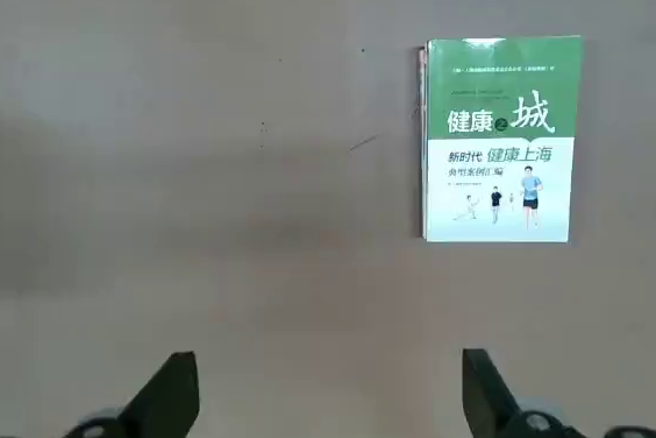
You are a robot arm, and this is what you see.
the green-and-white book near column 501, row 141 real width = 18 cm
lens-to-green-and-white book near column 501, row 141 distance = 53 cm
